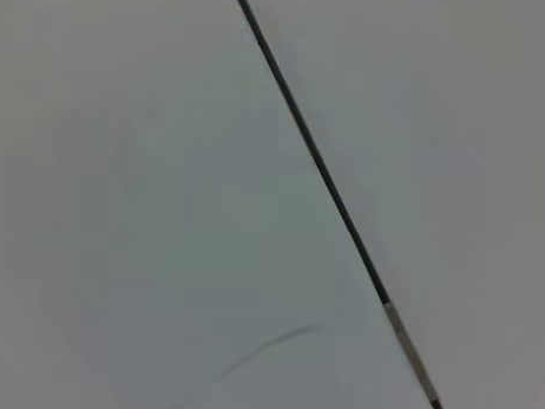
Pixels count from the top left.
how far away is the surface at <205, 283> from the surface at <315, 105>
89 mm
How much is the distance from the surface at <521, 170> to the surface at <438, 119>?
40 mm
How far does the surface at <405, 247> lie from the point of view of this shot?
302 mm
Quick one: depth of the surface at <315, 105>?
302 mm
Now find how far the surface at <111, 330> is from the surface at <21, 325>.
40 mm
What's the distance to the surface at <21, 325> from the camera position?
316 mm
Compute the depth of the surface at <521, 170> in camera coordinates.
297 mm
